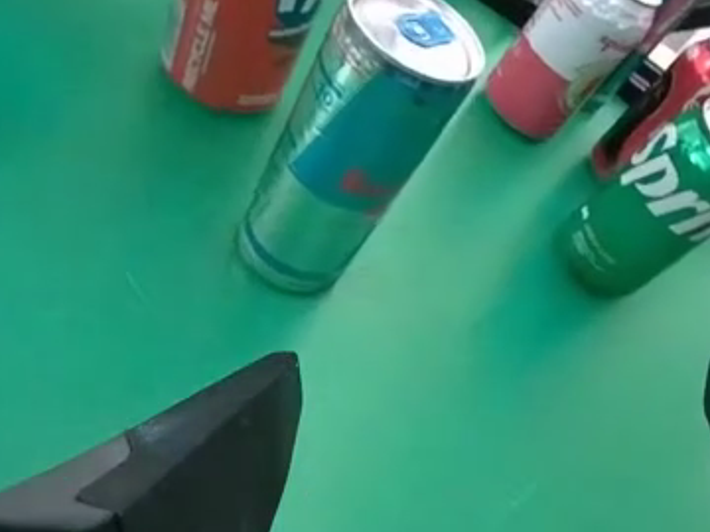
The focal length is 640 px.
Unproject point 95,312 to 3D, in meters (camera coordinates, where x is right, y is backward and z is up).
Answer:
(-0.098, -0.262, -0.018)

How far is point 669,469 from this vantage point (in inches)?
12.97

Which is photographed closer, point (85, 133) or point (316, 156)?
point (316, 156)

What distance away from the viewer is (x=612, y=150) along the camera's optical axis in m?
0.446

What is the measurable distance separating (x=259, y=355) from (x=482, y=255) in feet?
0.495

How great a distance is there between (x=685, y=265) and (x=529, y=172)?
0.467ft

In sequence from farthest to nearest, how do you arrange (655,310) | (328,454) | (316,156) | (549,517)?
(655,310) > (549,517) > (328,454) > (316,156)

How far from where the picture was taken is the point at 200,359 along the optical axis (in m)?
0.266

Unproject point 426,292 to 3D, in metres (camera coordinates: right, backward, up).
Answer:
(0.038, -0.333, -0.014)

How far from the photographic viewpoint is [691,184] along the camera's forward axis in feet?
1.011

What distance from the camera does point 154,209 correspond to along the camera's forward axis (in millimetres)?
298

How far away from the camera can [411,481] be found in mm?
270

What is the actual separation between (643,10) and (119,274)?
32.8 cm

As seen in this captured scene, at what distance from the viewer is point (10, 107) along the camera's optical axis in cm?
30.0

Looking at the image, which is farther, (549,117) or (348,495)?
(549,117)

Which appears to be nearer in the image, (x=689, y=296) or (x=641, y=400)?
(x=641, y=400)

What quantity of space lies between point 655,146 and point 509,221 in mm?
99

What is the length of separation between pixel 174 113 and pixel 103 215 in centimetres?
7.4

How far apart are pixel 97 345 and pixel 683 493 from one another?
11.67 inches

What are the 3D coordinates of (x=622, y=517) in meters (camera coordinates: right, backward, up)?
(0.132, -0.300, -0.125)

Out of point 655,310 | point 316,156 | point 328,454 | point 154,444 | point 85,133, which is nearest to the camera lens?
point 154,444

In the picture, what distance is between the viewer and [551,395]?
327 mm

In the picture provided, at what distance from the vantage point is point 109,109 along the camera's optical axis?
12.60 inches
